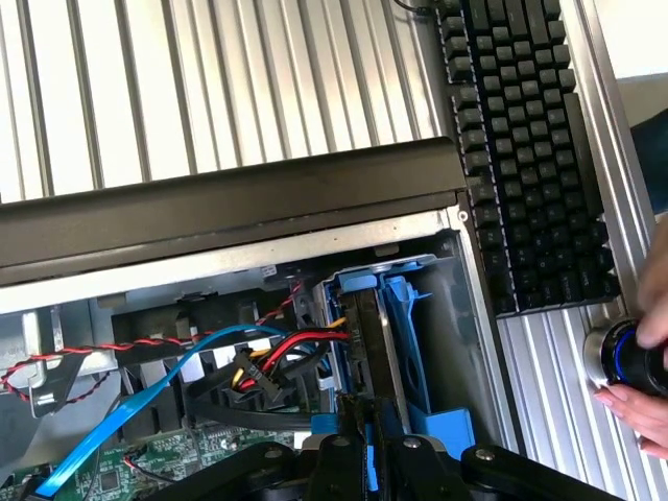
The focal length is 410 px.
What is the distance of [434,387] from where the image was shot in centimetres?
22.9

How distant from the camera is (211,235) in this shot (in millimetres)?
178

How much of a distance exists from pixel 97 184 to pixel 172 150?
68mm

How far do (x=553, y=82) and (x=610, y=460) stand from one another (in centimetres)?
34.3

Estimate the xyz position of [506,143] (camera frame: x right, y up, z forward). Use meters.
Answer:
(0.148, 0.095, 0.348)

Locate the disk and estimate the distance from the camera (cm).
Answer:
(366, 333), 19.9 cm

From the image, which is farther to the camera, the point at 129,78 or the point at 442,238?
the point at 129,78

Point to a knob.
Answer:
(616, 355)

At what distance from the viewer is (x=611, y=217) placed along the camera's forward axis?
39.4 centimetres

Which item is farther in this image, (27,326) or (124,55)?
(124,55)

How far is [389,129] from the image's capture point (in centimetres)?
37.8

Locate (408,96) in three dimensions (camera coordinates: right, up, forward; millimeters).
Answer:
(71, 150, 387)

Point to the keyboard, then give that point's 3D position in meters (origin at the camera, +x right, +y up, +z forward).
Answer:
(526, 147), at (0.168, 0.093, 0.354)

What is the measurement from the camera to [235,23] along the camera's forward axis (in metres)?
0.376

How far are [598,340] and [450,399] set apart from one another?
21.9 centimetres

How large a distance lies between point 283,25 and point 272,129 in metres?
0.104

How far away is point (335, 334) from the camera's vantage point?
0.184m

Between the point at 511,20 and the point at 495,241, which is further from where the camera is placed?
the point at 511,20

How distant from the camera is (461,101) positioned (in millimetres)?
354

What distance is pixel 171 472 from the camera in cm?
30.2
